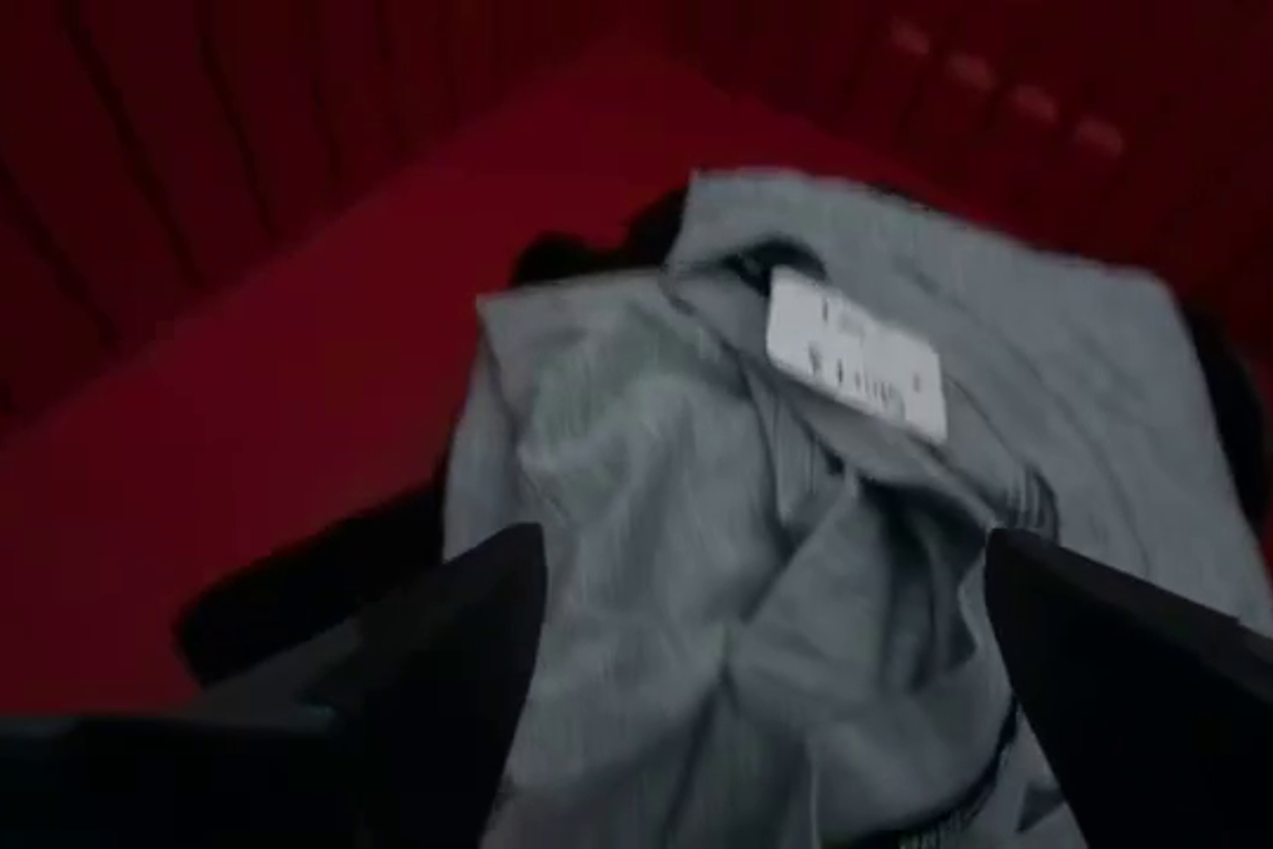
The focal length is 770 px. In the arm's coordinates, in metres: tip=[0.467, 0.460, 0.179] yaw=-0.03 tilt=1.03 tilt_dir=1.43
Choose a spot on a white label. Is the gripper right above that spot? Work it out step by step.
White label: pixel (856, 354)
Going straight down, the gripper lands at: (718, 687)
Gap right in the image ~ 0.032 m
Gap up in the image ~ 0.077 m
Image right, in the arm's axes = (cos(yaw), sin(yaw)) = (cos(-0.03), sin(-0.03)) = (1.000, -0.030)
Image up, in the arm's axes = (-sin(yaw), cos(yaw)) = (0.030, 1.000)
Move = gap right * image right + gap up * image up = 0.032 * (1.000, -0.030) + 0.077 * (0.030, 1.000) = (0.034, 0.076) m
Target = tip + move = (0.467, 0.460) + (0.034, 0.076) = (0.501, 0.536) m
Distance to move = sqrt(0.034**2 + 0.076**2) = 0.083 m
Lined up (within 0.02 m)? 0.083 >= 0.02, so no
